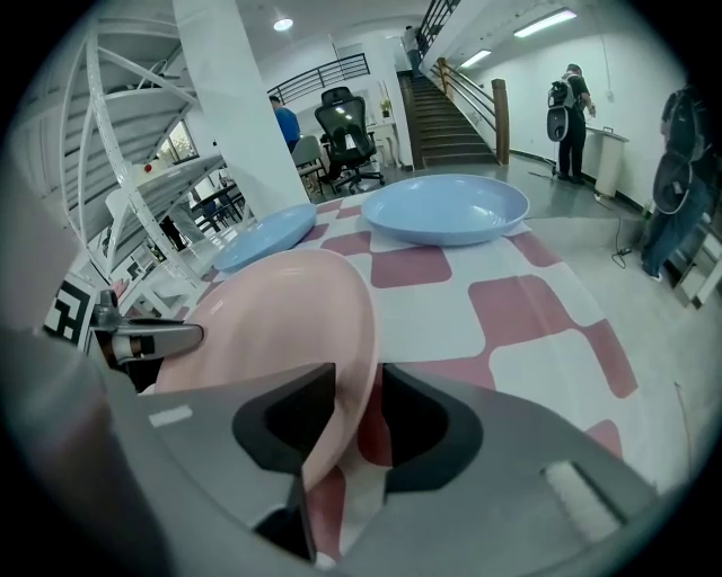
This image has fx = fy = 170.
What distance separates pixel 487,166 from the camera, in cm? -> 179.9
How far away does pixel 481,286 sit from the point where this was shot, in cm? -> 13.6
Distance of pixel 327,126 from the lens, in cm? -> 140.1
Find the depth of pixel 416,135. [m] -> 1.787
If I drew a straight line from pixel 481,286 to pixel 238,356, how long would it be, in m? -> 0.242
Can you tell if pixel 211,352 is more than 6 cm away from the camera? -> Yes
